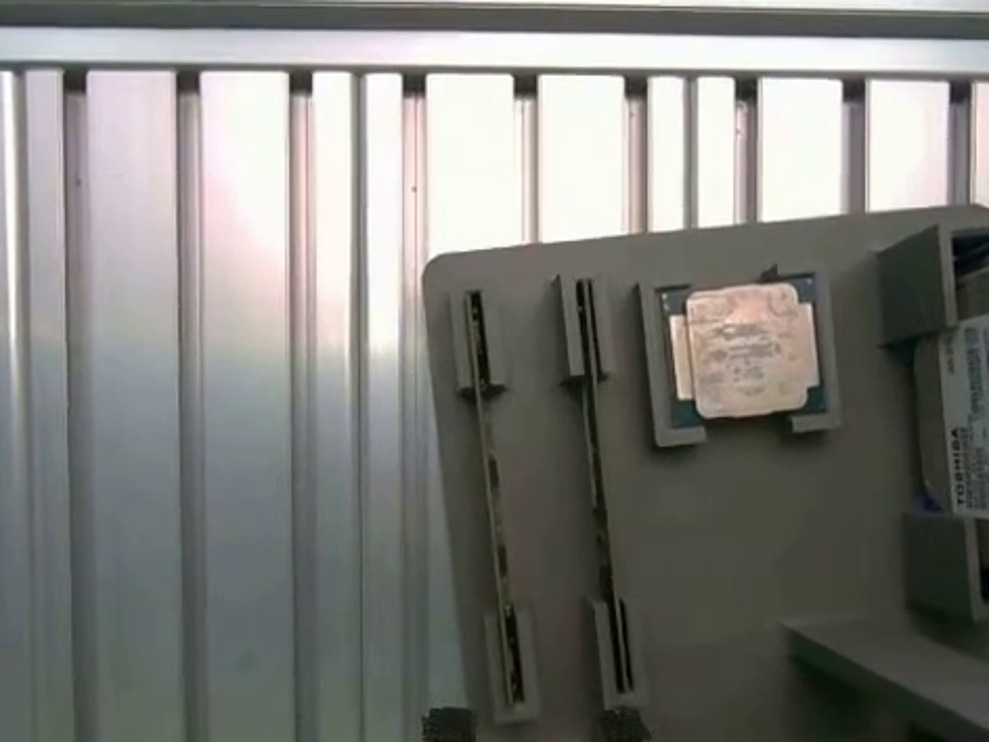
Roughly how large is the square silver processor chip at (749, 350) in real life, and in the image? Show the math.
Physical size ~ 4.4 cm
Opposite edges: (742, 285), (756, 415)
Apparent size = sqrt((756 - 742)**2 + (415 - 285)**2) = 131 px
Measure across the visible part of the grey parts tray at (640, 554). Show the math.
Physical size ~ 16.6 cm
Opposite edges: (451, 548), (912, 499)
Apparent size = sqrt((912 - 451)**2 + (548 - 499)**2) = 464 px
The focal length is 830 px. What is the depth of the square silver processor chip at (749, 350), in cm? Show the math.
Depth = focal length * physical size / apparent size = 830 * 4.4 / 131 = 27.9 cm
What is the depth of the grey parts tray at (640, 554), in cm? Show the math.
Depth = focal length * physical size / apparent size = 830 * 16.6 / 464 = 29.7 cm
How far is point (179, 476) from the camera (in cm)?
29.2
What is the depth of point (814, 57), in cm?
29.7
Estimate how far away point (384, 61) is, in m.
0.292
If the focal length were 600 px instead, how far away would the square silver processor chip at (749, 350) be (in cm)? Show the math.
Depth = focal length * physical size / apparent size = 600 * 4.4 / 131 = 20.2 cm
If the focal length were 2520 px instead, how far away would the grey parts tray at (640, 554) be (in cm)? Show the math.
Depth = focal length * physical size / apparent size = 2520 * 16.6 / 464 = 90.2 cm
